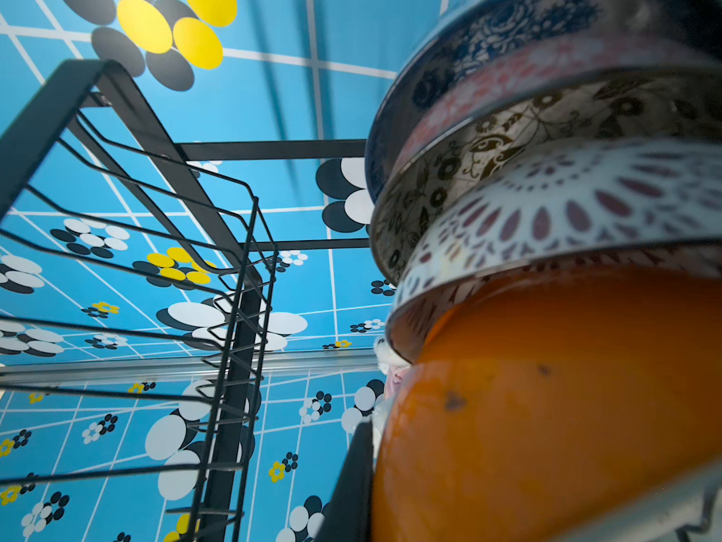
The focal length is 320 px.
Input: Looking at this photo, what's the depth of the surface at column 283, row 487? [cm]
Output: 64.4 cm
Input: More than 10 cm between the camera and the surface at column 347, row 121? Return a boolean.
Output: true
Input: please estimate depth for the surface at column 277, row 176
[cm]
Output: 33.9 cm
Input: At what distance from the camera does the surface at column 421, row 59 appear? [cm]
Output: 8.5 cm
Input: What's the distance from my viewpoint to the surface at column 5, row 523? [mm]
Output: 628 mm
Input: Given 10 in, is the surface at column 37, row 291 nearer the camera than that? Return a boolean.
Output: false
